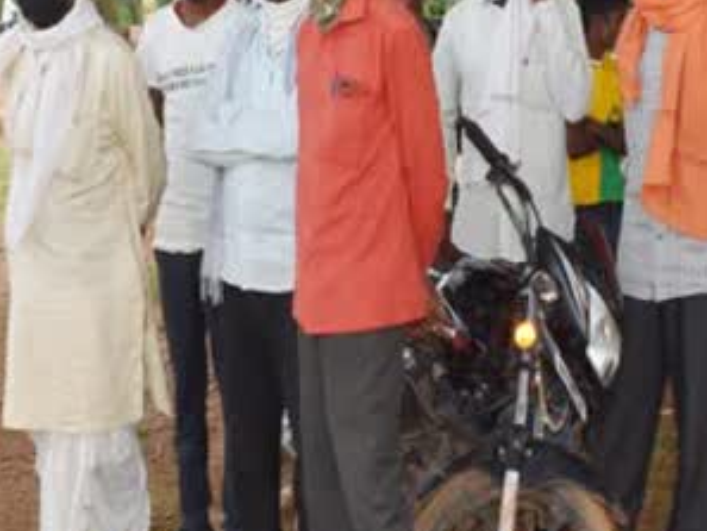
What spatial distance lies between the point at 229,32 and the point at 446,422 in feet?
4.45

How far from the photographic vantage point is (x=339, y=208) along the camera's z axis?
400 cm

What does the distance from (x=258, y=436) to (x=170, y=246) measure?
77 centimetres

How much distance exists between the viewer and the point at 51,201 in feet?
15.4

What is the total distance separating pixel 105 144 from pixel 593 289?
1.43 m

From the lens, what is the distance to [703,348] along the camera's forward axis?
4.97 m

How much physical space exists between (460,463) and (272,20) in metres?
1.39

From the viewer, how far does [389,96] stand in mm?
4008

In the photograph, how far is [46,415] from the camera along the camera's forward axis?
4.72 metres

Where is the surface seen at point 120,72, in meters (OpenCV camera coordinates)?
(-0.67, -0.55, 4.75)

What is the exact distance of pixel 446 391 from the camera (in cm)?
468

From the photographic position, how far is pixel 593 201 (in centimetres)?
607

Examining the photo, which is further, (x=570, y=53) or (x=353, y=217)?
(x=570, y=53)

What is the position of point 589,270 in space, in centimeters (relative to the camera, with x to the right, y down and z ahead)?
(68, 1, 483)

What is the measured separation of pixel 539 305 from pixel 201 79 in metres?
1.61

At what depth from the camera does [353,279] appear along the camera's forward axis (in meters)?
3.97

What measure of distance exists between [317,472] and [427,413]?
24.8 inches

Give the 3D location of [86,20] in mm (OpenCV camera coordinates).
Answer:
(-767, -705, 4785)

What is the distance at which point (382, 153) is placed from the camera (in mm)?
4008

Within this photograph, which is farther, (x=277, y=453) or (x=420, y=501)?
(x=277, y=453)
